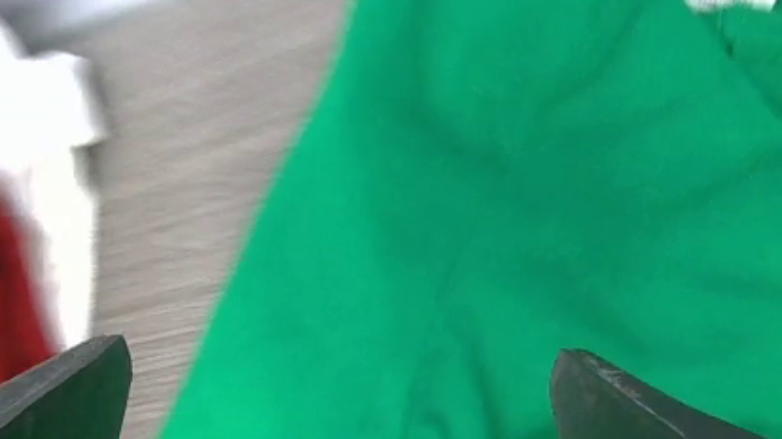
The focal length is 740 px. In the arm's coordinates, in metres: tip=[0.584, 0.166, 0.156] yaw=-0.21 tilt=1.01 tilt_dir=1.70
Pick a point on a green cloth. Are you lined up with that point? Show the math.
Green cloth: at (550, 158)
Spot straight below the gripper: (507, 344)
Error right in the picture: about 0.016 m
Error up in the picture: about 0.065 m
Picture right, in the arm's axes = (cos(yaw), sin(yaw)) = (cos(-0.21), sin(-0.21)) = (0.978, -0.208)
Picture up, in the arm's axes = (-sin(yaw), cos(yaw)) = (0.208, 0.978)
Move = error right * picture right + error up * picture up = 0.016 * (0.978, -0.208) + 0.065 * (0.208, 0.978) = (0.029, 0.060) m
Goal = tip + move = (0.584, 0.166) + (0.029, 0.060) = (0.613, 0.226) m
Distance to move = sqrt(0.029^2 + 0.060^2) = 0.067 m
Lined up (within 0.02 m)? 0.067 >= 0.02, so no
